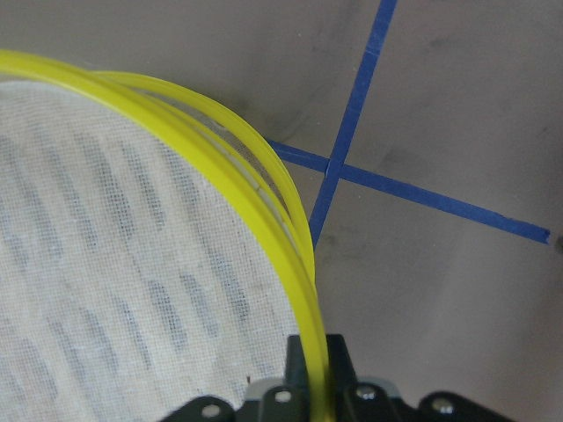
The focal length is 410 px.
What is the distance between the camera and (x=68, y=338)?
182 millimetres

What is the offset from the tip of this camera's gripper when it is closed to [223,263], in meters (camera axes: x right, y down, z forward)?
(-0.036, -0.038, 0.006)

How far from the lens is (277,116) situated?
26.6 centimetres

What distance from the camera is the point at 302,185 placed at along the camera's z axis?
0.271 metres

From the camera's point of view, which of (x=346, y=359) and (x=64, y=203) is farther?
(x=64, y=203)

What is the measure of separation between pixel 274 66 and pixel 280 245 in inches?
6.32

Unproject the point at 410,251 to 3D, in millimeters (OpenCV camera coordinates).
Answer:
(84, 29, 277)

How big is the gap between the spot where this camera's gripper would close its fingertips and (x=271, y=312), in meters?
0.026

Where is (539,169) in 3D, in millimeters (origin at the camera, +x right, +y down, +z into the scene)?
(167, -26, 268)

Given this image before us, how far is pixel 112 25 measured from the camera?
259 millimetres

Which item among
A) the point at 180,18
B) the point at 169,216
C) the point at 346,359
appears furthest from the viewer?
the point at 180,18

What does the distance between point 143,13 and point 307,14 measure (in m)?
0.104

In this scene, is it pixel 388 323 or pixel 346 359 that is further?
pixel 388 323

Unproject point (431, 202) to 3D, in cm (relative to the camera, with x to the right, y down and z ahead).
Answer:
(9.7, -0.4, 27.2)

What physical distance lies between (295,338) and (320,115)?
15.8cm

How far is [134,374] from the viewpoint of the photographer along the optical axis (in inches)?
6.87

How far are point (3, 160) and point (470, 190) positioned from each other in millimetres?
263

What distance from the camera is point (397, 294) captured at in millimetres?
281

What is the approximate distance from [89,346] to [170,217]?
6.9 centimetres

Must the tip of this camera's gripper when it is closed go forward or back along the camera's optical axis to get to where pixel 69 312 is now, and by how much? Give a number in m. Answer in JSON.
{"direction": "forward", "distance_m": 0.020}

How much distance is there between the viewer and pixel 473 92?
0.262 m

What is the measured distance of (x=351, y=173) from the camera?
0.270 meters

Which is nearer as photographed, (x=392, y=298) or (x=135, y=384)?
(x=135, y=384)

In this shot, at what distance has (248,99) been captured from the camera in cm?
26.4

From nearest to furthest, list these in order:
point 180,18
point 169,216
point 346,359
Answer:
point 346,359 → point 169,216 → point 180,18

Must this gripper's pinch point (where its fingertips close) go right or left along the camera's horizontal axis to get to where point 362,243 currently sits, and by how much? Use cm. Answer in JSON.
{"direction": "right", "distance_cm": 4.1}

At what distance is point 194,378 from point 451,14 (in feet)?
0.841
